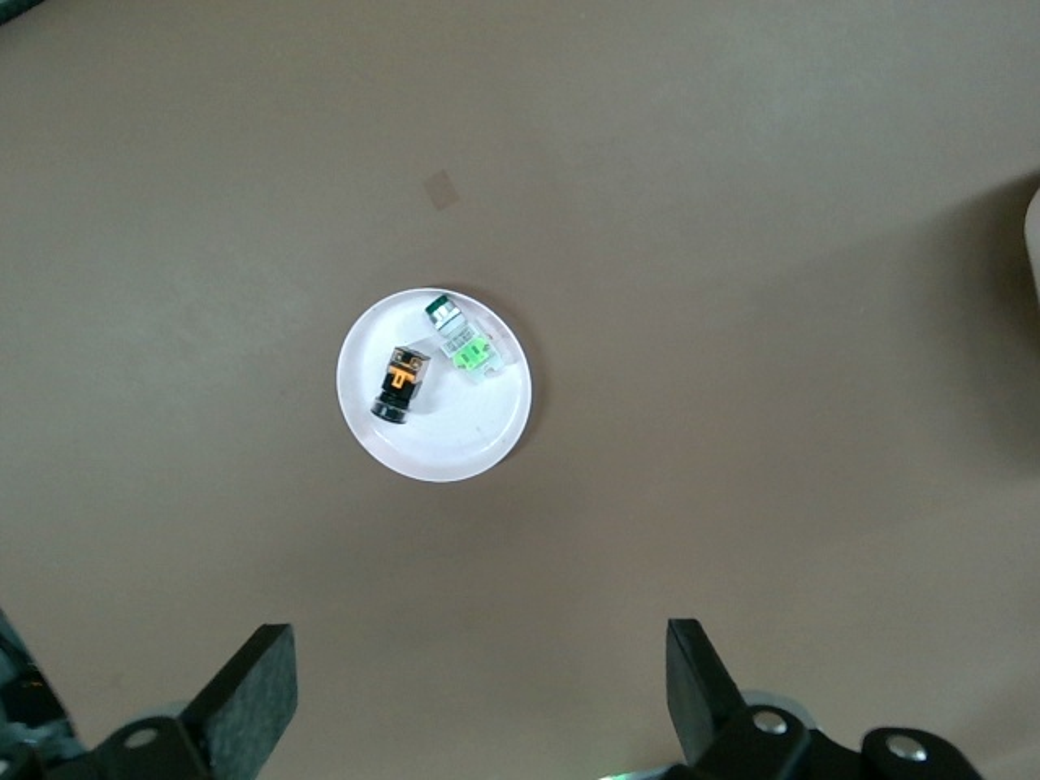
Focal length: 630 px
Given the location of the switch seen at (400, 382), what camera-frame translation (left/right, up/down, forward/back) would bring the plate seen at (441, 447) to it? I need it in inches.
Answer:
1.2 to the left; 2.5 up; 1.9 back
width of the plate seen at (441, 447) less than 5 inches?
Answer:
nope
